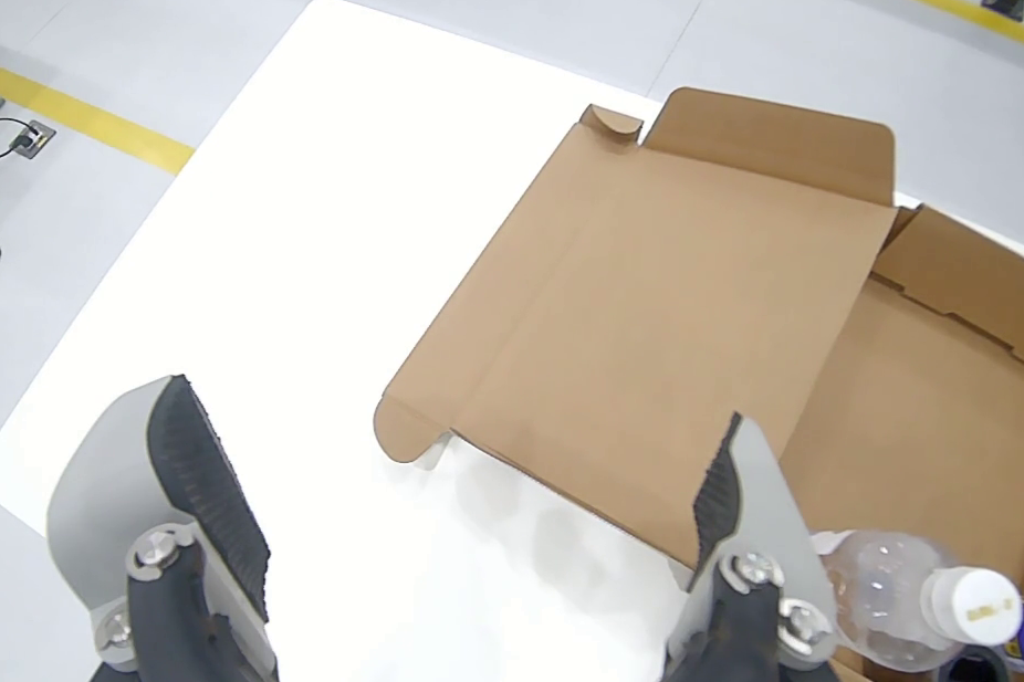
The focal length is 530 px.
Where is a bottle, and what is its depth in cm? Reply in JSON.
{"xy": [910, 607], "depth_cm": 22.3}
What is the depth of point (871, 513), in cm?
37.9
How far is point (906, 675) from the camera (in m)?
0.333
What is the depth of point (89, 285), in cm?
138.4
